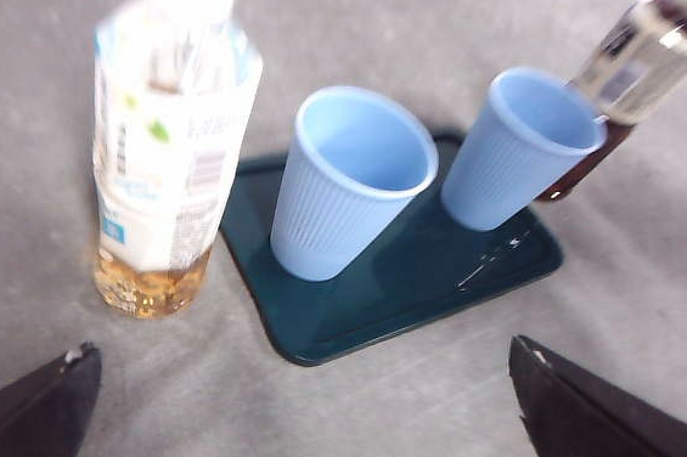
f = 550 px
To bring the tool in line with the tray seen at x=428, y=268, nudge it right.
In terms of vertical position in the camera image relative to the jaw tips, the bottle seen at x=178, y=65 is further up.
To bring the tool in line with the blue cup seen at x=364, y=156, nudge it right.
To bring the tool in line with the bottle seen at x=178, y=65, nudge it left.
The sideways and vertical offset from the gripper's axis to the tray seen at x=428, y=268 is 0.088 m to the right and 0.102 m down.
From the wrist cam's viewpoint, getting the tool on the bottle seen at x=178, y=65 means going up.
